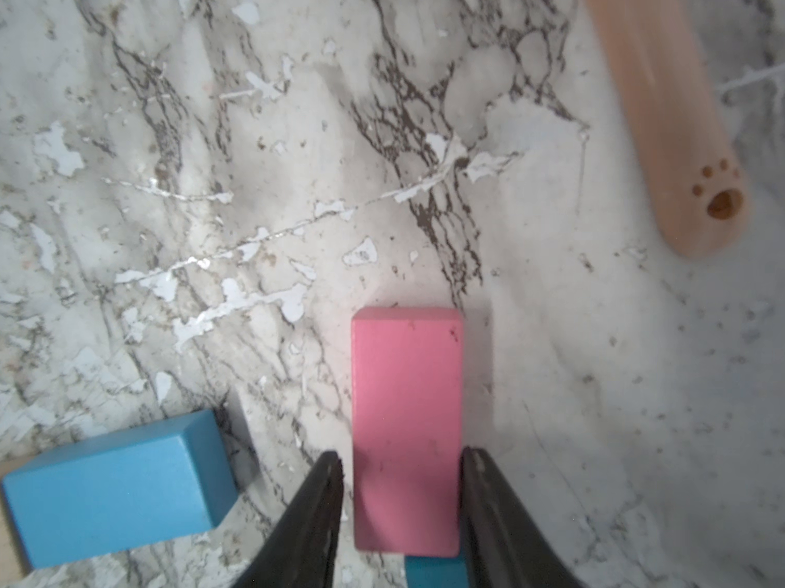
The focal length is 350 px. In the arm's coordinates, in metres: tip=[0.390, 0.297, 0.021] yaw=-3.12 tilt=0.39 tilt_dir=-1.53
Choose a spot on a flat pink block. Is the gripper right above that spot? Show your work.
Flat pink block: at (406, 392)
Going straight down, the gripper lands at: (396, 473)
Gap right in the image ≈ 0.002 m
Gap up in the image ≈ 0.023 m
Image right, in the arm's axes = (cos(yaw), sin(yaw)) = (cos(-3.12), sin(-3.12)) = (-1.000, -0.022)
Image up, in the arm's axes = (-sin(yaw), cos(yaw)) = (0.022, -1.000)
Move = gap right · image right + gap up · image up = 0.002 · (-1.000, -0.022) + 0.023 · (0.022, -1.000) = (-0.001, -0.023) m
Target = tip + move = (0.390, 0.297) + (-0.001, -0.023) = (0.389, 0.274) m
Distance to move = √((-0.001)² + (-0.023)²) = 0.023 m
Lined up (within 0.02 m)? 0.023 ≥ 0.02, so no
